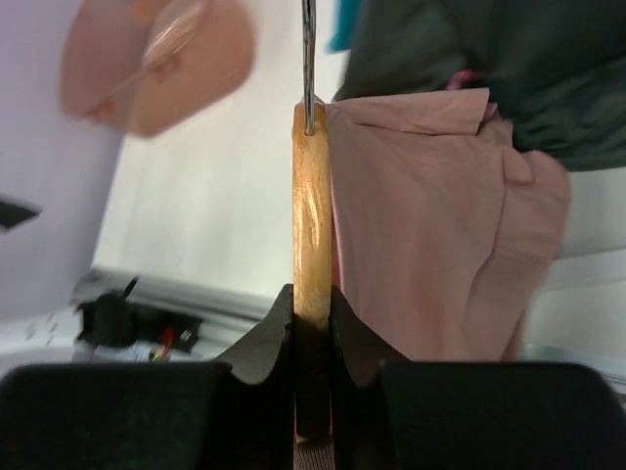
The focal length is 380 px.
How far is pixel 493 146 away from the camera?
417 millimetres

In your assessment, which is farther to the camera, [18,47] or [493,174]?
[18,47]

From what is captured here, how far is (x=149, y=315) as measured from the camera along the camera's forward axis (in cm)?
63.3

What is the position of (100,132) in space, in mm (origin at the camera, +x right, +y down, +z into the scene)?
(-496, -244, 869)

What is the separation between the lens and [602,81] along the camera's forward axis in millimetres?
409

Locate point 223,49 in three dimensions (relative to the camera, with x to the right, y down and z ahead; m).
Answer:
(-0.162, -0.328, 0.658)

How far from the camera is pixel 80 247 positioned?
33.96 inches

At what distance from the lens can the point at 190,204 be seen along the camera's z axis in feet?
2.492

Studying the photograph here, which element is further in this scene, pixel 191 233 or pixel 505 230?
pixel 191 233

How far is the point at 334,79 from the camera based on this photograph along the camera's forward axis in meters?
0.640

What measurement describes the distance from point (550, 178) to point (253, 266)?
1.462 ft

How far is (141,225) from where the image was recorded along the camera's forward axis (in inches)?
32.54

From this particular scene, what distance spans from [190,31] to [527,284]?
602 mm

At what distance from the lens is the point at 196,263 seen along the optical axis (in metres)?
0.719

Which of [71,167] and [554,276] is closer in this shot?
[554,276]

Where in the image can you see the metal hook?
(307, 59)

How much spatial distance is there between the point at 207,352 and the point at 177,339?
0.209 ft

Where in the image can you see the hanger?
(313, 216)
